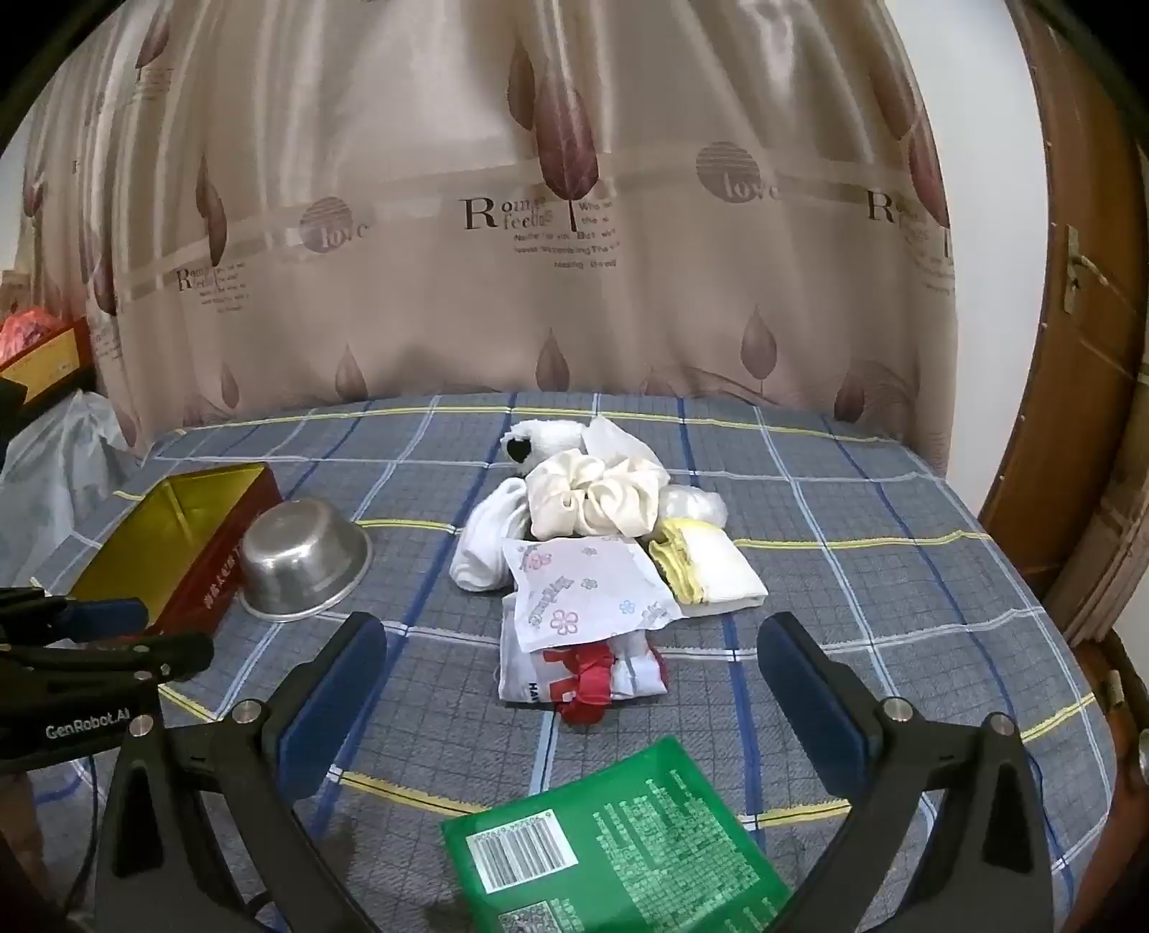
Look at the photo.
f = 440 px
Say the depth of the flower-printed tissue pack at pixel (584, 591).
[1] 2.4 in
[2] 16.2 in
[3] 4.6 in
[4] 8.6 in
[4] 8.6 in
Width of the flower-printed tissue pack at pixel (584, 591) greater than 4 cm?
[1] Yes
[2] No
[1] Yes
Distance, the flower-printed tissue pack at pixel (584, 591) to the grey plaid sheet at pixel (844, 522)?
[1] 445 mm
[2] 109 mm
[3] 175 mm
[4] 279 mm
[4] 279 mm
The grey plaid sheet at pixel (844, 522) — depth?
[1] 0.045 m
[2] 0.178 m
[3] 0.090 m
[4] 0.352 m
[4] 0.352 m
